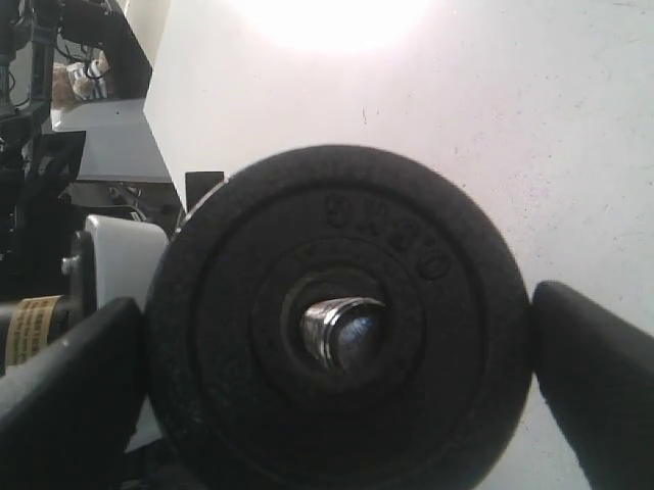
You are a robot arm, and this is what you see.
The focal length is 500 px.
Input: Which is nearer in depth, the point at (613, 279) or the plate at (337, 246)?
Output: the plate at (337, 246)
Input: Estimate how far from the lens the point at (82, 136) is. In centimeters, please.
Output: ~173.7 cm
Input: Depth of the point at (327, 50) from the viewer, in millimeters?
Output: ~480 mm
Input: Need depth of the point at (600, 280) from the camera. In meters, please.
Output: ~0.257 m
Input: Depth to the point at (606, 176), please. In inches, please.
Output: ~10.2 in
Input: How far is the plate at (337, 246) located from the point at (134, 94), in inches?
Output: ~65.7 in
